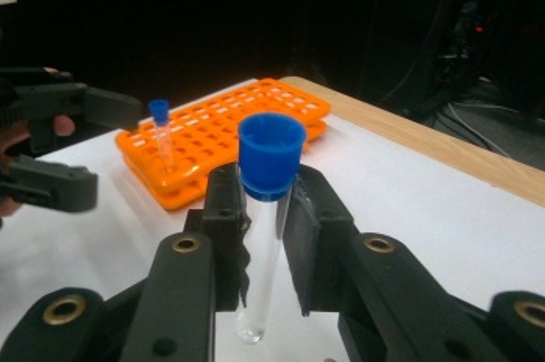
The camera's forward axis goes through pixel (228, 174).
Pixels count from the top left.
Report the vector from the camera to the blue-capped test tube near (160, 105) as three numbers in cm, with axes x right, y down, z forward. Answer: (-6.0, -6.0, 29.7)
